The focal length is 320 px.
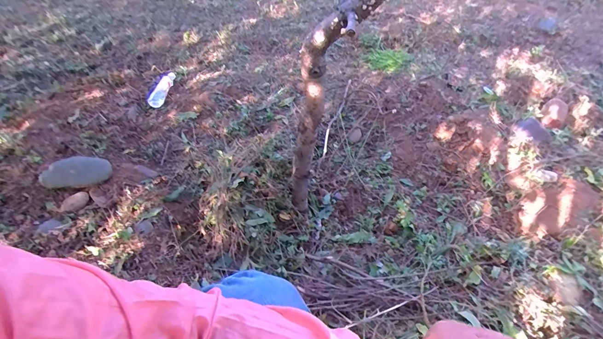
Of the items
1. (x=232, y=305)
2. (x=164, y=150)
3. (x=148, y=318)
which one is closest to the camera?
(x=148, y=318)

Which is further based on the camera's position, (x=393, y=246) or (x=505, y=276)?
(x=393, y=246)

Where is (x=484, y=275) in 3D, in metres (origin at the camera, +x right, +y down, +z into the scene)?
(0.543, 0.314, 0.942)

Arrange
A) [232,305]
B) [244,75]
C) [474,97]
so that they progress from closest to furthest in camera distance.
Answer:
[232,305]
[474,97]
[244,75]

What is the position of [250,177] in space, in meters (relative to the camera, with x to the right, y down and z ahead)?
(-0.179, 0.027, 1.117)

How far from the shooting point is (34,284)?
19.8 centimetres

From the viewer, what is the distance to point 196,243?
106.0 cm

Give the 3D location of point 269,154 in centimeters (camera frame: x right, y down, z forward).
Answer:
(-12.2, -5.5, 119.3)

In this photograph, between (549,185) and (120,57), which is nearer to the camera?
(549,185)

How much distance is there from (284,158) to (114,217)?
0.59 meters

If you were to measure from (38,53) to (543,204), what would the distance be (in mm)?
2662

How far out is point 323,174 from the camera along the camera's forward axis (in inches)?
51.27

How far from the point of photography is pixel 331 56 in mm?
1923

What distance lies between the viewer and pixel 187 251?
1021 millimetres

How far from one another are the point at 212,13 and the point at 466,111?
1621 millimetres

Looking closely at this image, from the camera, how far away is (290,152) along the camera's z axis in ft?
4.03

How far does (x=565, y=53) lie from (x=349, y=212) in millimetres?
2020

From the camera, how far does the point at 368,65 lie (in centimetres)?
189.8

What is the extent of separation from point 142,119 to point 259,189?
68.4 cm

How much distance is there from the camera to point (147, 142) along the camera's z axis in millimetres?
1291

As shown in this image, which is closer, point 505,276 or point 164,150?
point 505,276

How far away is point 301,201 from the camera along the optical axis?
1140 mm

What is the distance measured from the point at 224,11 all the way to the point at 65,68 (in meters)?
0.98
